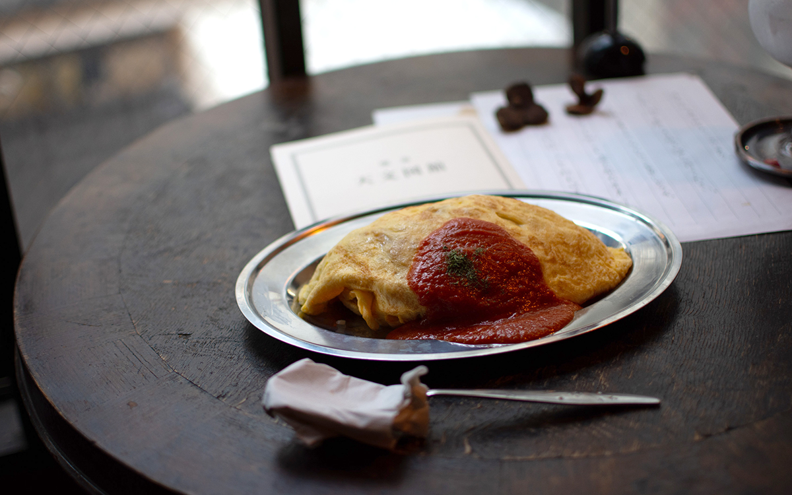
I'm curious how wide the dark brown figurine near (x=520, y=108) is.
Answer: Close to 0.039 m.
Please tell me whether the white card near (x=389, y=166) or the silver spoon is farther from the camera.
Answer: That would be the white card.
Determine the length of the napkin on table.
Answer: It comes to about 0.081 m.
depth of the dark brown figurine near (x=520, y=108)
Answer: Its depth is about 0.850 m.
Give me the depth of the napkin on table.
Answer: It's roughly 0.474 m from the lens.
